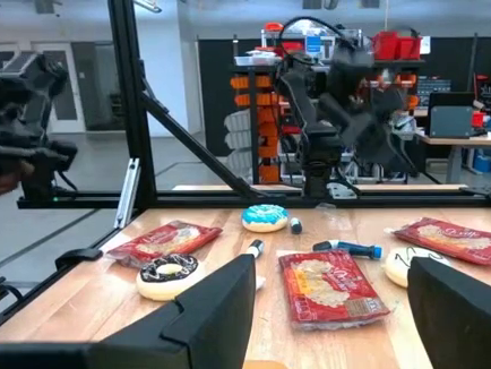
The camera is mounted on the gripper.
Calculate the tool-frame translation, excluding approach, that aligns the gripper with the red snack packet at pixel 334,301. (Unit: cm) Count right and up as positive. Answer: 3.2, -18.8
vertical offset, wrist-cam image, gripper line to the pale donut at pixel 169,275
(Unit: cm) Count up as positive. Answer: -18.0
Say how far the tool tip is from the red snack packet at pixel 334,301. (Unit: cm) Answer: 31.3
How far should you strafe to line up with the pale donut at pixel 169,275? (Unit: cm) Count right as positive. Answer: -16.4
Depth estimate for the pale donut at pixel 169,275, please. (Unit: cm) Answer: 44.3
